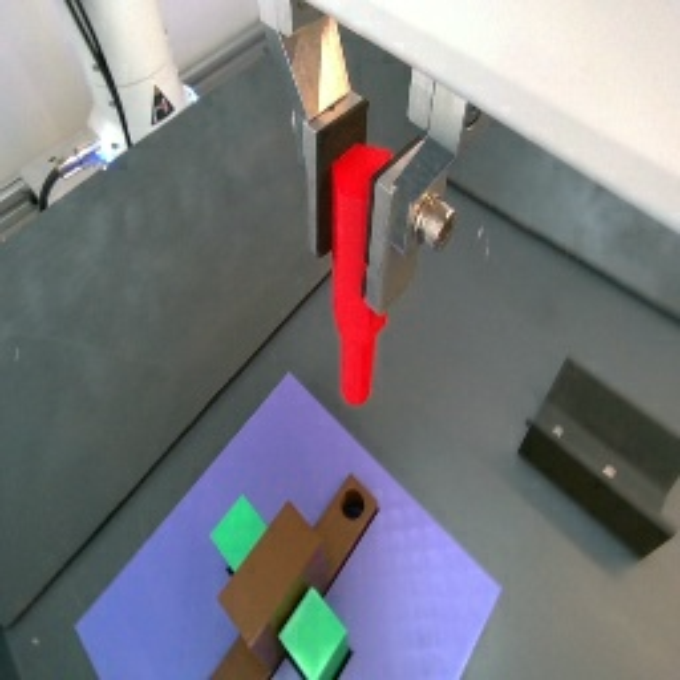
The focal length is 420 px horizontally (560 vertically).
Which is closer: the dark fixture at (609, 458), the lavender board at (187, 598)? The lavender board is the nearer one.
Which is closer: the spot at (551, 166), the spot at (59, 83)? The spot at (551, 166) is the nearer one.
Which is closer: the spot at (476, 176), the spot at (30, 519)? The spot at (30, 519) is the nearer one.
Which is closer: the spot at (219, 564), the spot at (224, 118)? The spot at (219, 564) is the nearer one.
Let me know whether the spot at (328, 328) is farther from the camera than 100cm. Nope
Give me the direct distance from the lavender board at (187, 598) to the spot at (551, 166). My estimate is 56cm.
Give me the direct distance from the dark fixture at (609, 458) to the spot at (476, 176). I get 33cm.
